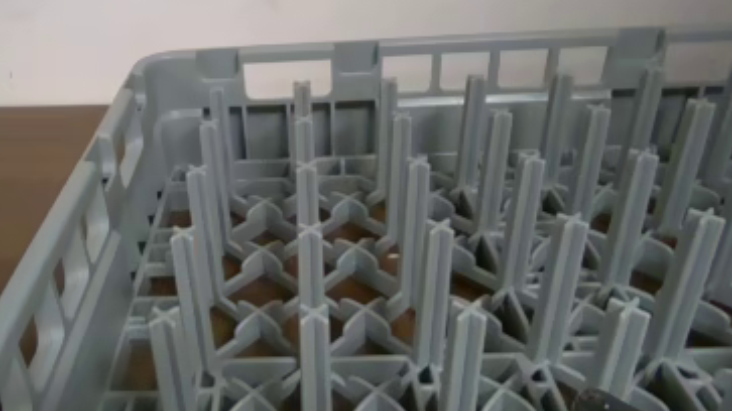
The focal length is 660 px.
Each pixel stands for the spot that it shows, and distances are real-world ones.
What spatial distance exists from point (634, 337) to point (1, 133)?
53.5cm

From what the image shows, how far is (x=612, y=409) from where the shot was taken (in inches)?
3.64

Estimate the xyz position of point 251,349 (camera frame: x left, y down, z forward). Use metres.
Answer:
(0.058, 0.072, 0.324)

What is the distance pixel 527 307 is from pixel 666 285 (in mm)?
64

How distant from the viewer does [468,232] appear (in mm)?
420

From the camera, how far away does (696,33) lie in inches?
18.65

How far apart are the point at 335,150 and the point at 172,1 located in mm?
227

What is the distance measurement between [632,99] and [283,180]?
0.248 meters

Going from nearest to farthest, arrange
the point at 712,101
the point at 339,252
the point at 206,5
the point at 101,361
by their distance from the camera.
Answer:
the point at 101,361, the point at 339,252, the point at 712,101, the point at 206,5

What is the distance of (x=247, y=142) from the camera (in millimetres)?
473

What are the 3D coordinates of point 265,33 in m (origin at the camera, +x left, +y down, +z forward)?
(0.093, -0.159, 0.594)

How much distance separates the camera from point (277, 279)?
37.3 cm

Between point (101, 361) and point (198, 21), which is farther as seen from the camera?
point (198, 21)

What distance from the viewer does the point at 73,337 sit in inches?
10.18

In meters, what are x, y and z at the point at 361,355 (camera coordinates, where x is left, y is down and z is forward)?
(0.003, 0.073, 0.325)

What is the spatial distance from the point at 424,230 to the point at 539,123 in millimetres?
176

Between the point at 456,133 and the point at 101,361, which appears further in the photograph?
the point at 456,133

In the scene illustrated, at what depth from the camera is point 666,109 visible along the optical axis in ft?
1.623

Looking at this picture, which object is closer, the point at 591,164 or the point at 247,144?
the point at 591,164

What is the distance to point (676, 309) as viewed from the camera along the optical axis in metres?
0.322

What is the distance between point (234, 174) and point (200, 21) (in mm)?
200

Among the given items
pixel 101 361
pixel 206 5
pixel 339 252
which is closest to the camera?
pixel 101 361

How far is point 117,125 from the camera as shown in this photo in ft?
1.131
